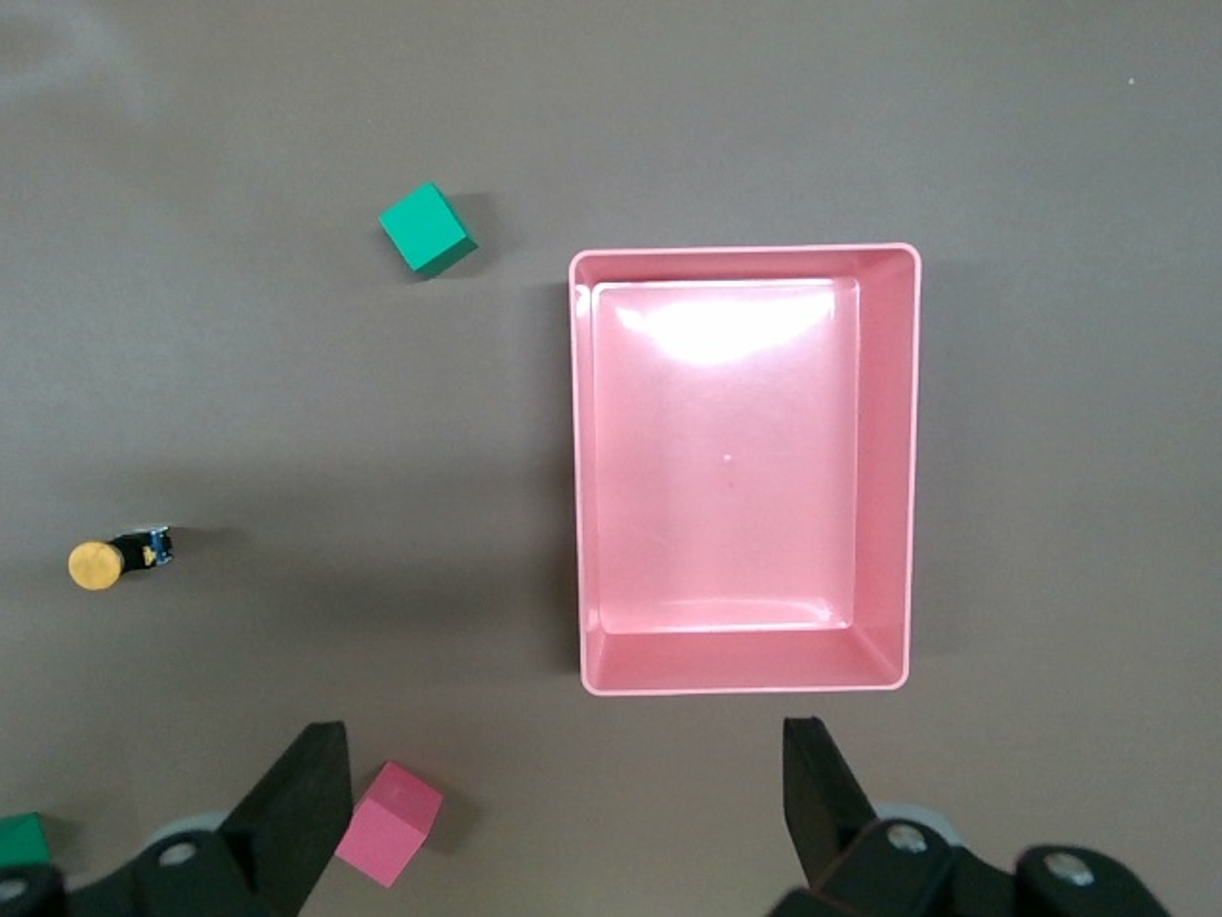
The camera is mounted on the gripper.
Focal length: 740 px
To end up at the green cube at (422,224), should the pink tray at (745,377) be nudged left or right?
(A) left (B) right
Answer: A
Would the gripper, opening to 30mm, be wide enough for the green cube at (422,224)?
(A) Yes (B) No
Answer: B
With the pink tray at (745,377) as the fixed target, is the green cube at (422,224) moved down or up in the image?
(A) down (B) up
Answer: A
